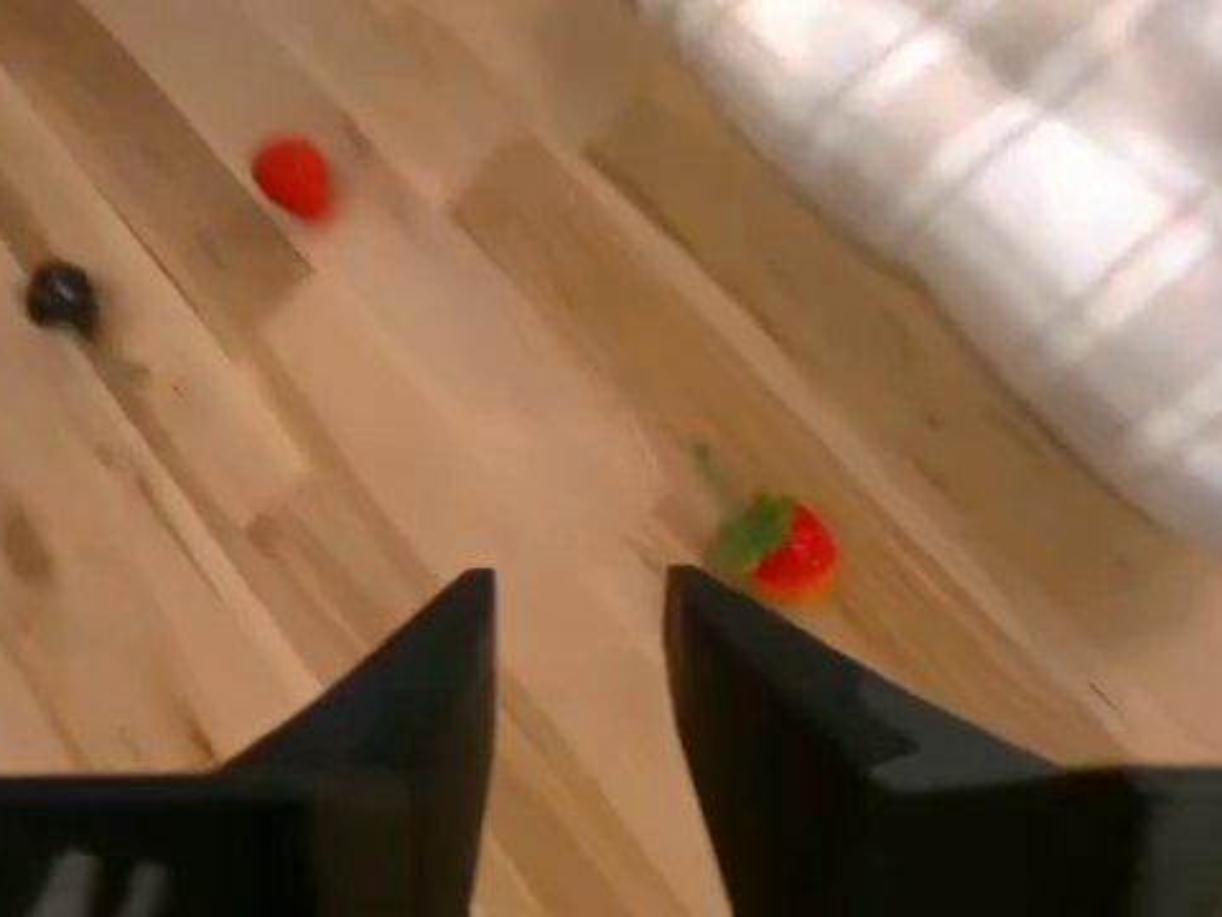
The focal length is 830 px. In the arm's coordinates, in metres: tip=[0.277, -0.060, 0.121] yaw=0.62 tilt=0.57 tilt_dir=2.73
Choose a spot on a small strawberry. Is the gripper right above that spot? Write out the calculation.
Small strawberry: pixel (770, 543)
Where the gripper would land: (701, 584)
Gap right in the image ~ 0.020 m
Gap up in the image ~ 0.011 m
Image right, in the arm's axes = (cos(yaw), sin(yaw)) = (cos(0.62), sin(0.62)) = (0.814, 0.581)
Image up, in the arm's axes = (-sin(yaw), cos(yaw)) = (-0.581, 0.814)
Move = gap right * image right + gap up * image up = 0.020 * (0.814, 0.581) + 0.011 * (-0.581, 0.814) = (0.010, 0.021) m
Goal = tip + move = (0.277, -0.060) + (0.010, 0.021) = (0.287, -0.039) m
Distance to move = sqrt(0.010**2 + 0.021**2) = 0.023 m
Lined up (within 0.02 m)? 0.023 >= 0.02, so no
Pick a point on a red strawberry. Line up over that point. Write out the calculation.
Red strawberry: pixel (288, 164)
Where the gripper would land: (701, 584)
Gap right in the image ~ -0.127 m
Gap up in the image ~ 0.135 m
Image right, in the arm's axes = (cos(yaw), sin(yaw)) = (cos(0.62), sin(0.62)) = (0.814, 0.581)
Image up, in the arm's axes = (-sin(yaw), cos(yaw)) = (-0.581, 0.814)
Move = gap right * image right + gap up * image up = -0.127 * (0.814, 0.581) + 0.135 * (-0.581, 0.814) = (-0.182, 0.036) m
Goal = tip + move = (0.277, -0.060) + (-0.182, 0.036) = (0.095, -0.024) m
Distance to move = sqrt((-0.182)**2 + 0.036**2) = 0.186 m
Lined up before the move (within 0.02 m)? 0.186 >= 0.02, so no
